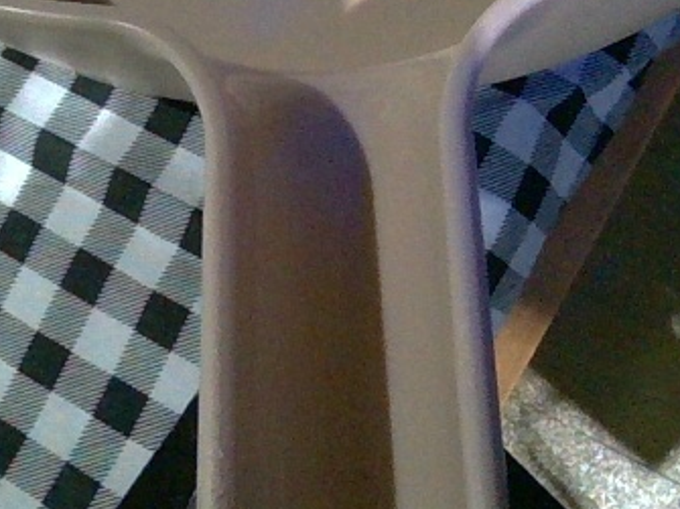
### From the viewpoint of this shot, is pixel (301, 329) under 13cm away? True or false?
True.

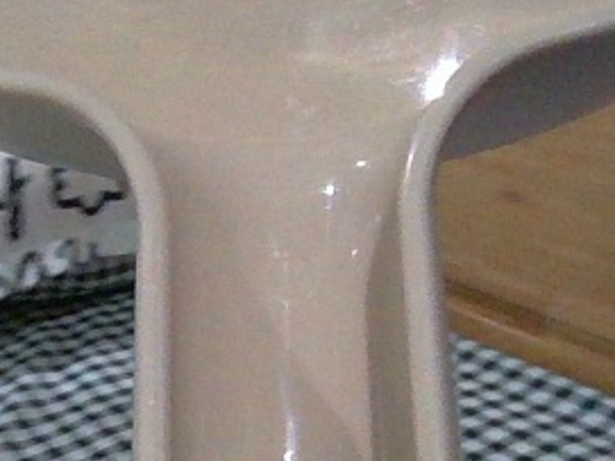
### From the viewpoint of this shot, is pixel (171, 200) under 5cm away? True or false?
False.

